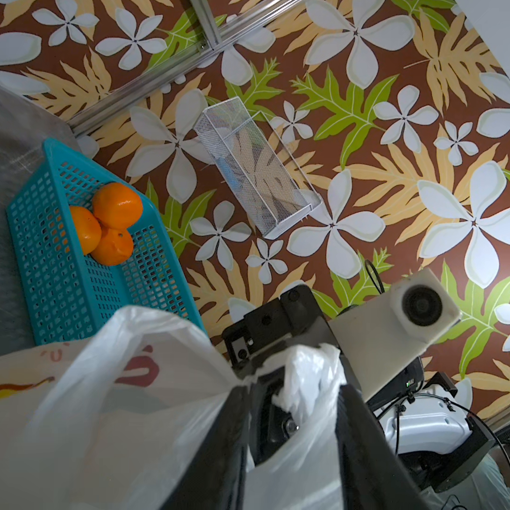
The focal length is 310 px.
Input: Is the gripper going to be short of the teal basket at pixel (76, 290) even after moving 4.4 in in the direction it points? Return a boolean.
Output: True
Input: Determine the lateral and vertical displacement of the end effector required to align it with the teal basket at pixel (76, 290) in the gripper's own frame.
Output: Left 0.236 m, down 0.128 m
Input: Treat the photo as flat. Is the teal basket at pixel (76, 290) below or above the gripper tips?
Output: Above
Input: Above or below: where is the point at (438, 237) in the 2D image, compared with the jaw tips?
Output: Above
